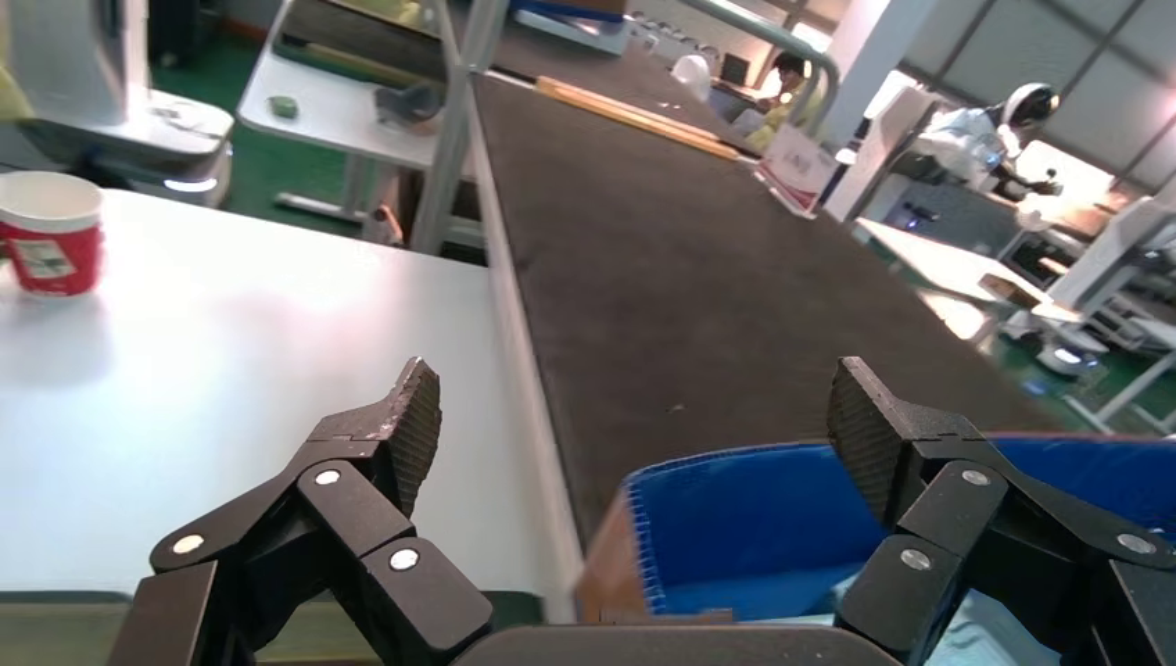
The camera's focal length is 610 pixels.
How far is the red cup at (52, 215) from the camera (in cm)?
56.5
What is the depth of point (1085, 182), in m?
4.467
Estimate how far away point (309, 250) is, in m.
0.781
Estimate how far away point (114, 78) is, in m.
1.588
